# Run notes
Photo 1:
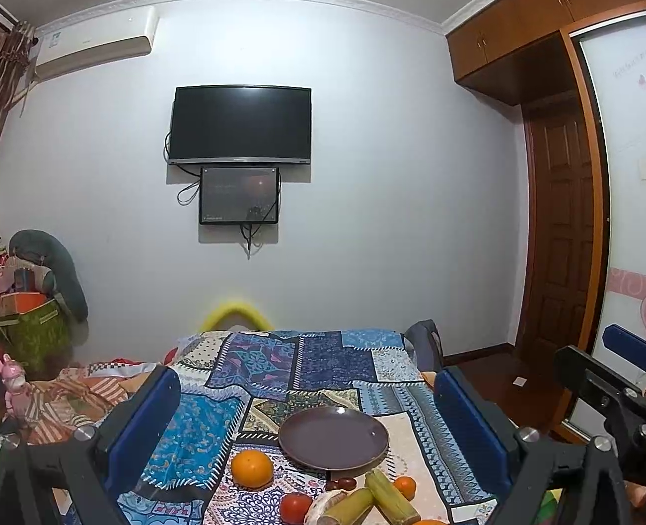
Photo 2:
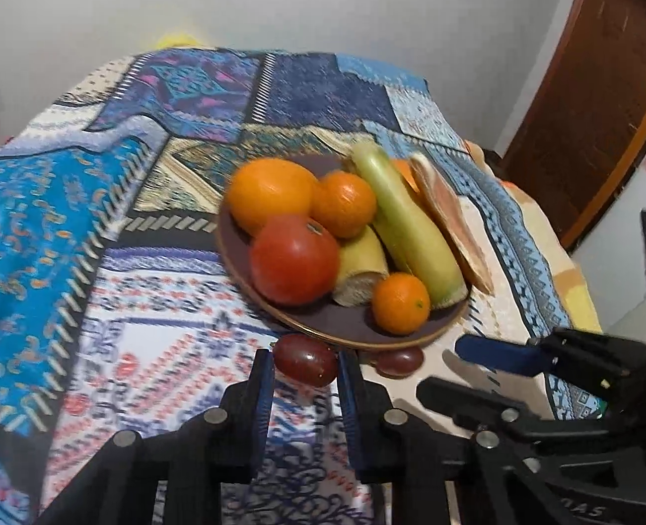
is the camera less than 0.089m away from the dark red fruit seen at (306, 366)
No
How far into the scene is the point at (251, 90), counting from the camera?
0.38m
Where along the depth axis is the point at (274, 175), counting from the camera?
0.18m
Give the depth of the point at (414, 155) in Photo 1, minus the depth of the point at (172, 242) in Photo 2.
1.54m
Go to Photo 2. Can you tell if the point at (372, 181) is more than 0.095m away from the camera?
Yes
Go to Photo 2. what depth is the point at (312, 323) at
0.16m
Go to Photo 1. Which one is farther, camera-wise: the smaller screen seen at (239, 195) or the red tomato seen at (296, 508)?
The smaller screen
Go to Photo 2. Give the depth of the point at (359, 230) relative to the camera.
0.17m
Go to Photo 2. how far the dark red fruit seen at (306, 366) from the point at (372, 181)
0.11m
